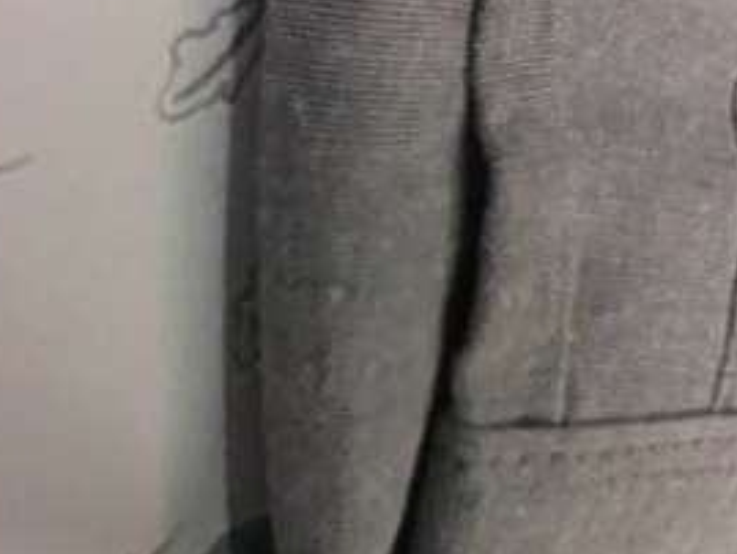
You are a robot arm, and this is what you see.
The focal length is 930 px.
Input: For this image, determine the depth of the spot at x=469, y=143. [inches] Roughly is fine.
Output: Approximately 3 inches.
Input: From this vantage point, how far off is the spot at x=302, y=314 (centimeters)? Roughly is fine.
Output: Approximately 7 centimeters.
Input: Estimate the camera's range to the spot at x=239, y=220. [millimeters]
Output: Approximately 68 millimeters.
